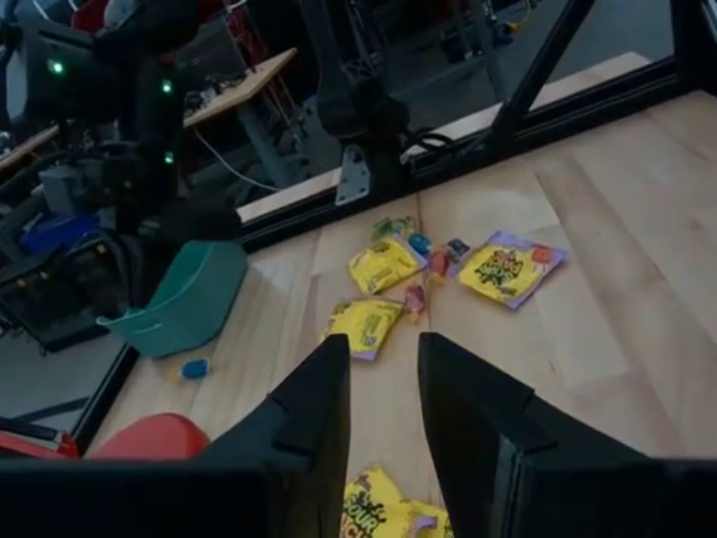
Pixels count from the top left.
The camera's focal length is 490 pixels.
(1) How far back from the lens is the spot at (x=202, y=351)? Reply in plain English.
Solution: Depth: 56.1 centimetres.
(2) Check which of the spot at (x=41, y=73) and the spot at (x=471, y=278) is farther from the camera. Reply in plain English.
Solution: The spot at (x=471, y=278) is further.
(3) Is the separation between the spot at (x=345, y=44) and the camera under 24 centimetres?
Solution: Nope
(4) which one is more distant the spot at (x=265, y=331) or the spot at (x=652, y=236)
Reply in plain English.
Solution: The spot at (x=265, y=331), by depth.
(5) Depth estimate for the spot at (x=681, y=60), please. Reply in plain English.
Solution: Maybe 55.4 centimetres.
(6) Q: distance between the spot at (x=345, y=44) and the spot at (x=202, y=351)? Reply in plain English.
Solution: About 40.1 centimetres.
